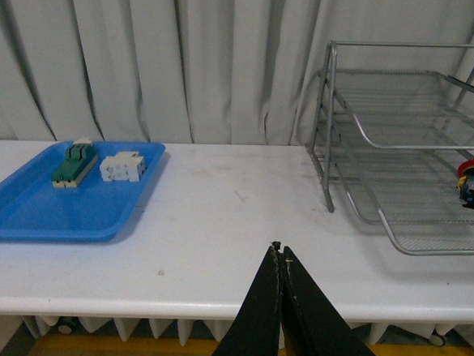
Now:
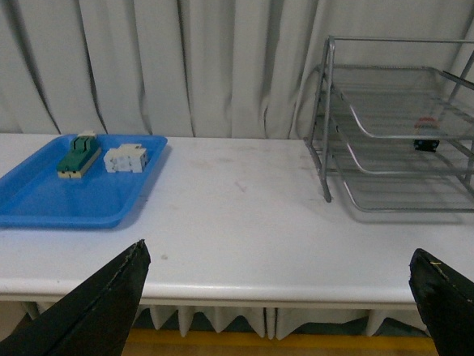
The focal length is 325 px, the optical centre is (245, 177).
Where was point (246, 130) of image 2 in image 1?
[246, 137]
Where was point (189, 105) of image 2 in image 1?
[187, 111]
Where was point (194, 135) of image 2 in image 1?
[192, 141]
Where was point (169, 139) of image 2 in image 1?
[167, 145]
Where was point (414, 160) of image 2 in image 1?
[418, 168]
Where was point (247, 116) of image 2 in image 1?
[247, 122]
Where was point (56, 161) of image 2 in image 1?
[50, 170]
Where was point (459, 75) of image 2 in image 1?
[464, 80]
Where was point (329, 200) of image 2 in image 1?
[331, 210]
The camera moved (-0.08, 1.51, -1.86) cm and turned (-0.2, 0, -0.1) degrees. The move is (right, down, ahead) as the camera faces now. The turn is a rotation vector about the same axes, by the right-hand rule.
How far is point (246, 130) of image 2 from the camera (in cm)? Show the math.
In image 1: (246, 137)
Lens distortion: small
Without the rotation = (246, 137) rotated by (0.2, 0, 0.1) degrees = (246, 136)
Shift in y = 136 - 130 = 6 px, too small to triangulate
Depth: about 79.3 cm
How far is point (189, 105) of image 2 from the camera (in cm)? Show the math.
In image 1: (187, 111)
Lens distortion: small
Without the rotation = (187, 111) rotated by (0.2, 0, 0.1) degrees = (187, 110)
Shift in y = 110 - 105 = 5 px, too small to triangulate
Depth: about 77.5 cm
